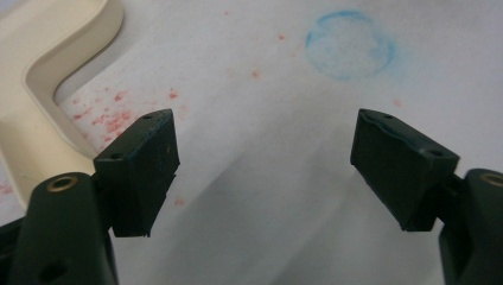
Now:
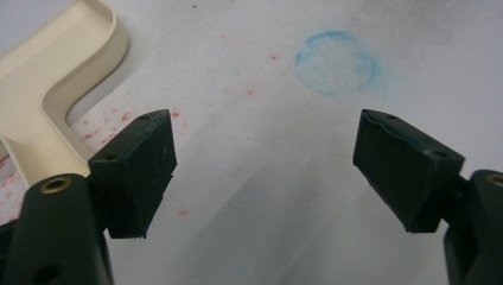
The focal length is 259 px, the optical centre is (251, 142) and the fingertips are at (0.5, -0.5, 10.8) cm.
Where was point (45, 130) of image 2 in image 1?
[31, 109]
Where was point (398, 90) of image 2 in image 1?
[416, 76]
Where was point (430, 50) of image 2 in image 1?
[453, 34]
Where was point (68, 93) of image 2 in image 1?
[56, 68]
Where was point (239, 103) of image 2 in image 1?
[242, 86]
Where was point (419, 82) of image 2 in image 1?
[440, 68]
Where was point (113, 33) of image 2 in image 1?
[105, 5]
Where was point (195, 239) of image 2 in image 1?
[191, 231]
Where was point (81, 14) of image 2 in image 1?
out of view
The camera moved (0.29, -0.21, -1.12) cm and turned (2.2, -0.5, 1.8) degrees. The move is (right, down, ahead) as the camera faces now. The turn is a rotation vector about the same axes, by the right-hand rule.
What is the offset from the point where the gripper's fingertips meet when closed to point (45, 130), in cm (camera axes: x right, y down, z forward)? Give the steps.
Match in image 1: (31, 109)
Lens distortion: small
Corrected for the turn = (31, 109) rotated by (-2.2, 0.5, -1.8) degrees = (35, 126)
Disparity in x = 35 - 45 = -10 px
Pixels from centre = 35 - 251 = -216 px
Depth = (focal length * move right - pixels from centre * move ahead) / disparity = (259 * 0.29 - (-216) * (-1.12)) / (-10) = (75.11 - 241.92) / (-10) = -166.81 / (-10) = 16.7 cm
Right of the camera ~ -13.5 cm
Down from the camera ~ -0.8 cm
Offset = (right, down, depth) - fingertips = (-13.5, -0.8, 16.7) - (0.5, -0.5, 10.8) = (-14.0, -0.3, 5.9) cm
If I closed now, would that point be between the fingertips? no
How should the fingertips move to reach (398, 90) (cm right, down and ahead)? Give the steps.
Match in image 1: (416, 76)
Lens distortion: small
Corrected for the turn = (416, 76) rotated by (-2.2, 0.5, -1.8) degrees = (416, 81)
Disparity in x = 416 - 398 = 18 px
Pixels from centre = 416 - 251 = 165 px
Depth = (focal length * move right - pixels from centre * move ahead) / disparity = (259 * 0.29 - 165 * (-1.12)) / 18 = (75.11 - (-184.8)) / 18 = 259.91 / 18 = 14.4 cm
Right of the camera = (x - centre x) * depth / focal length = (398 - 251) * 14.4 / 259 = 8.2 cm
Down from the camera = (y - centre y) * depth / focal length = (90 - 142) * 14.4 / 259 = -2.9 cm
Offset = (right, down, depth) - fingertips = (8.2, -2.9, 14.4) - (0.5, -0.5, 10.8) = (7.7, -2.4, 3.6) cm
If I closed now, would that point be between the fingertips? no
